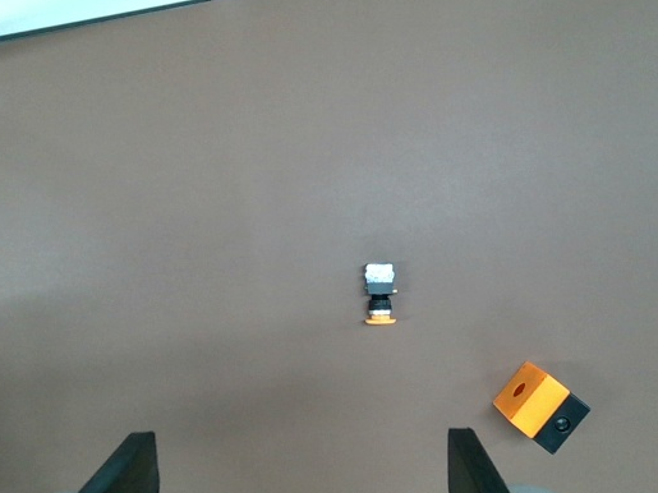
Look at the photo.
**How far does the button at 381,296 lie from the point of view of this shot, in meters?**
0.628 m

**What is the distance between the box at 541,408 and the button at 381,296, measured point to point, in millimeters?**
227 mm

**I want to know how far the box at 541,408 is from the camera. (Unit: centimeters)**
56.2 cm

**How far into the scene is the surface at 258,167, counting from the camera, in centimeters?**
65.8 cm

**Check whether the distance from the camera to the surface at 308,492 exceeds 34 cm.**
Yes

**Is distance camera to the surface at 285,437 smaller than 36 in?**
Yes

